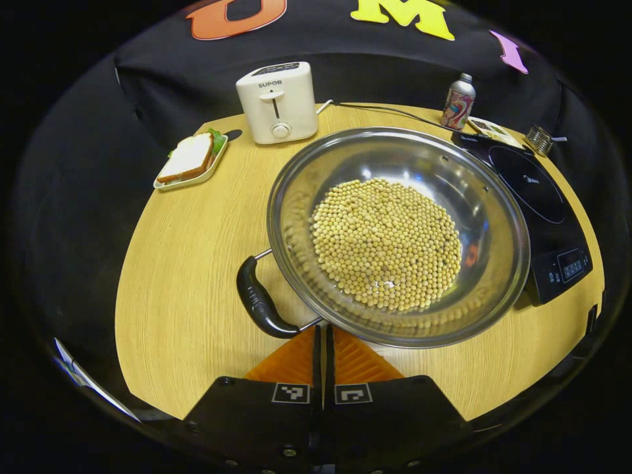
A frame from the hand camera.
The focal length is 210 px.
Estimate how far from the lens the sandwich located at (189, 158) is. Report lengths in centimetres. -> 30.6
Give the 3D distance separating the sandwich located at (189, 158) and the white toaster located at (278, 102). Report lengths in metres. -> 0.190
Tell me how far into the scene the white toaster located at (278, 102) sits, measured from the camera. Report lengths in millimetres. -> 265
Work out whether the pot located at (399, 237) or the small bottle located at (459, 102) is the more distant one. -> small bottle
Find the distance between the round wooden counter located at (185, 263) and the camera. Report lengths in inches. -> 9.3
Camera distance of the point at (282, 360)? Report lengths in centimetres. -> 9.9
